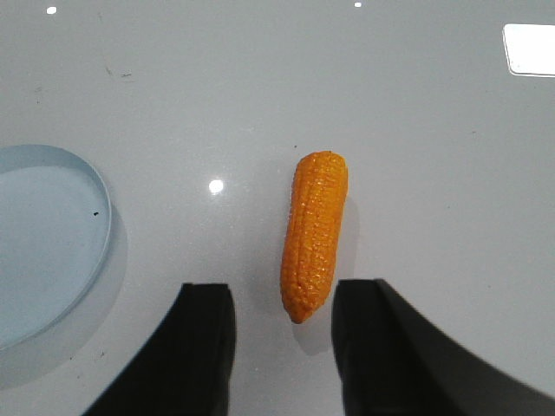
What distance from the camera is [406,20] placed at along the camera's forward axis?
0.471m

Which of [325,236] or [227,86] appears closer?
[325,236]

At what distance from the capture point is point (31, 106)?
44.0 cm

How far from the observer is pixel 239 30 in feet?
1.570

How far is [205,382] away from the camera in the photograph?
0.076 meters

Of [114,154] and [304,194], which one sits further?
[114,154]

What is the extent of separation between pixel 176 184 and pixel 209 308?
29.9 centimetres

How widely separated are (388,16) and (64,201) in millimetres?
384

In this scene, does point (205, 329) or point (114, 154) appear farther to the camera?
point (114, 154)

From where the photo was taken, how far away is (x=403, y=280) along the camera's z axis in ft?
1.087

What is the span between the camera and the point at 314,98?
0.425 m

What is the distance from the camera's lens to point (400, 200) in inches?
14.36

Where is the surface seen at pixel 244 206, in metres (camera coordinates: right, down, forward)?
(-0.027, 0.008, 0.371)

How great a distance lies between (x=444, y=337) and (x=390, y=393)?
0.017 meters

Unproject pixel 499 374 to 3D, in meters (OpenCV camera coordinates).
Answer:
(0.039, 0.031, 0.075)

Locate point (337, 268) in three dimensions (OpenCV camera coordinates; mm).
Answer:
(50, 56, 339)

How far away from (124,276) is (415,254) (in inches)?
9.21

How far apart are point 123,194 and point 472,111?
0.332 metres

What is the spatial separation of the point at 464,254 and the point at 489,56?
0.224m

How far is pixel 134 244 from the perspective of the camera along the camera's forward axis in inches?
14.11

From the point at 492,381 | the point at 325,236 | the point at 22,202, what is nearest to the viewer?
the point at 492,381

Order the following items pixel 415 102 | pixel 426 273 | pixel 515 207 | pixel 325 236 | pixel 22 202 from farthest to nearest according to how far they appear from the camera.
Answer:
pixel 415 102 > pixel 22 202 > pixel 515 207 > pixel 426 273 > pixel 325 236

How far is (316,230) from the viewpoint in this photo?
0.310 m
